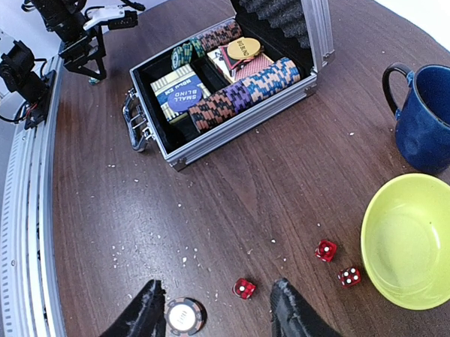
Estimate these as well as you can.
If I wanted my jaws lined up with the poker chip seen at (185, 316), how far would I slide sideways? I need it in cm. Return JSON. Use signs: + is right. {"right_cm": -2.9}
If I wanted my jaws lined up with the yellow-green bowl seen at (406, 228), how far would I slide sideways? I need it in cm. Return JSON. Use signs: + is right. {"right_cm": 18.0}
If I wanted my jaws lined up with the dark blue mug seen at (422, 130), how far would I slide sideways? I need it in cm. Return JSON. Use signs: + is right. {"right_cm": 19.1}
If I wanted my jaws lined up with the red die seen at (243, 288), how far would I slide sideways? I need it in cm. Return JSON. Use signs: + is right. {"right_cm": 2.5}
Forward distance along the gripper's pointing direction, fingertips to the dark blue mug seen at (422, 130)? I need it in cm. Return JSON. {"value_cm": 11.2}
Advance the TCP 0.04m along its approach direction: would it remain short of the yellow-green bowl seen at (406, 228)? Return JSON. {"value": true}
